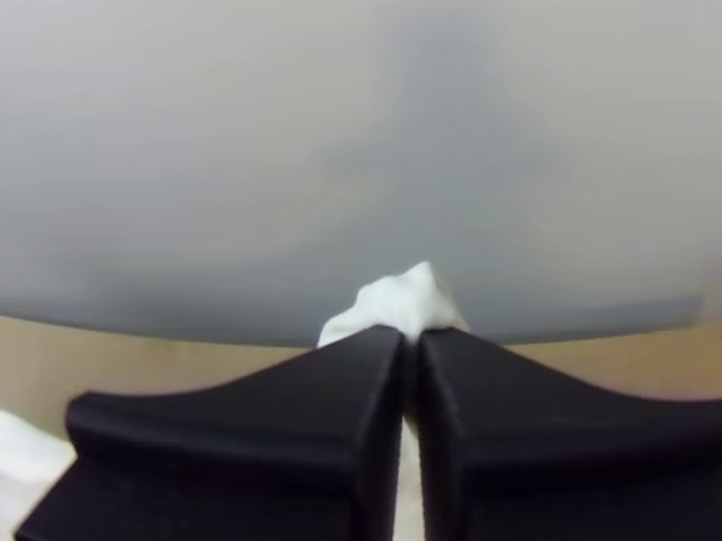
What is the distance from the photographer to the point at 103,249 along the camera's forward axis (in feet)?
1.561

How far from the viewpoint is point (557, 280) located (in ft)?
1.505

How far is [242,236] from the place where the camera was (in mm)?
442

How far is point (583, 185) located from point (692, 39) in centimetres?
15.4

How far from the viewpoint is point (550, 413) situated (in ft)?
0.162

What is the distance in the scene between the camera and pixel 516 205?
393 millimetres

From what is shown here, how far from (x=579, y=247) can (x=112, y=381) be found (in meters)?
0.503

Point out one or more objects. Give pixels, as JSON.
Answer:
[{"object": "shirt", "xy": [397, 303]}]

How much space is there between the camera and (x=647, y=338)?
1.383 ft

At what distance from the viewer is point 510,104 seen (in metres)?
0.323

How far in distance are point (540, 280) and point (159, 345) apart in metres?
0.410

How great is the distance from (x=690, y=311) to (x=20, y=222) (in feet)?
2.612

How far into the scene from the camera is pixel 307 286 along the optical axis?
0.481m

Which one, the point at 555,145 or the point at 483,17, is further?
the point at 555,145

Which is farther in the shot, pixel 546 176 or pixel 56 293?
pixel 56 293

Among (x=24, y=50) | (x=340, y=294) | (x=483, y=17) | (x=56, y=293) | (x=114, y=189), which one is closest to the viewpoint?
(x=483, y=17)

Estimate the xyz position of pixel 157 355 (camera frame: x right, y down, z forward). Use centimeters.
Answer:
(-22.5, 9.9, 50.2)

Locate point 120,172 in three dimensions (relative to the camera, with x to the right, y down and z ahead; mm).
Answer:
(-221, -81, 400)
